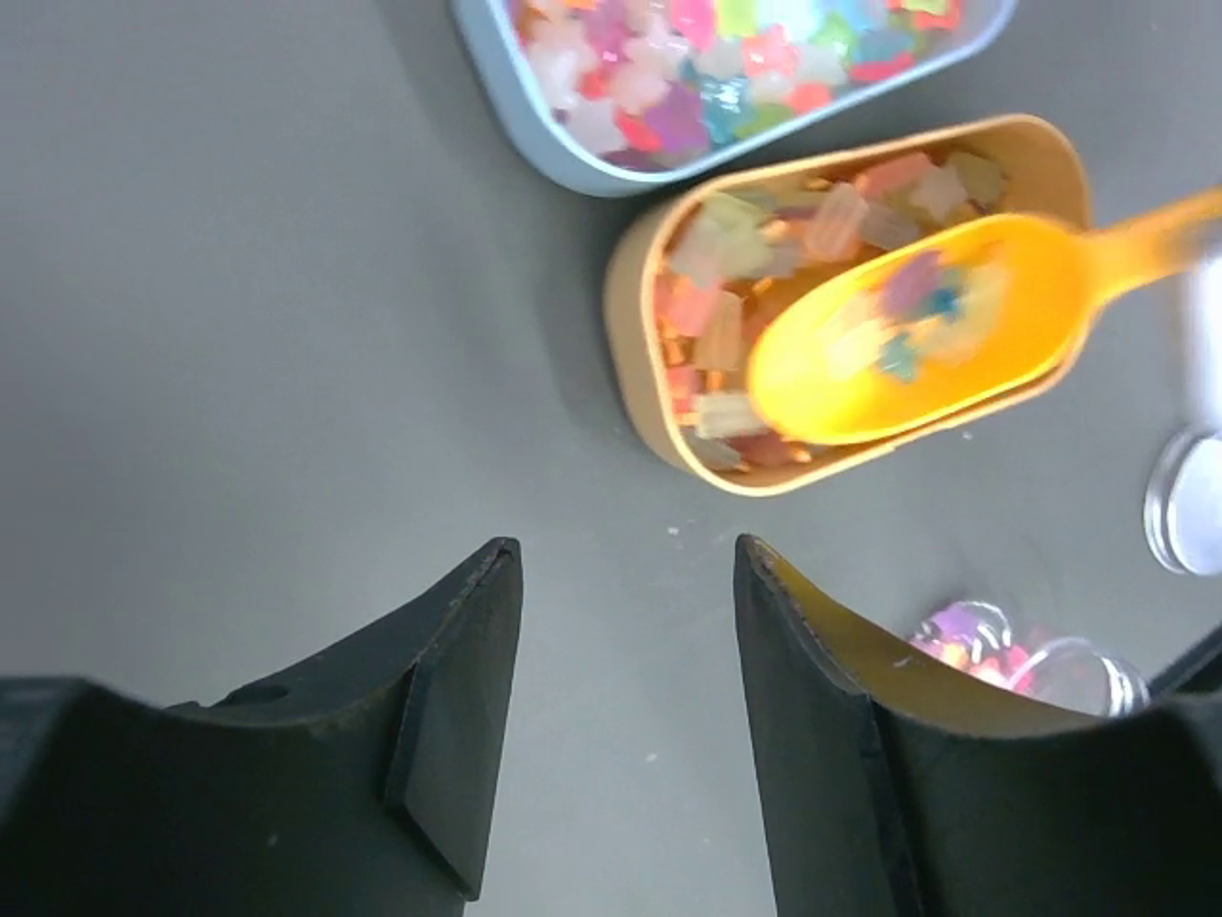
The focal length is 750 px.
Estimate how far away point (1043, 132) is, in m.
0.269
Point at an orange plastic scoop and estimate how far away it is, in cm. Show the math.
Pixel: (1051, 277)
Endpoints: (958, 225), (1022, 385)
Apparent size = √((1022 - 958)² + (385 - 225)²) = 172 px
Real size ≈ 6.1 cm
Depth = focal length × real size / apparent size = 750 × 6.1 / 172 = 26.6 cm
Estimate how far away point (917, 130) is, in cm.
29.6
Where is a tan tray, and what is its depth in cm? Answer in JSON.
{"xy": [1041, 163], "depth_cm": 28.2}
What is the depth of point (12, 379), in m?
0.199
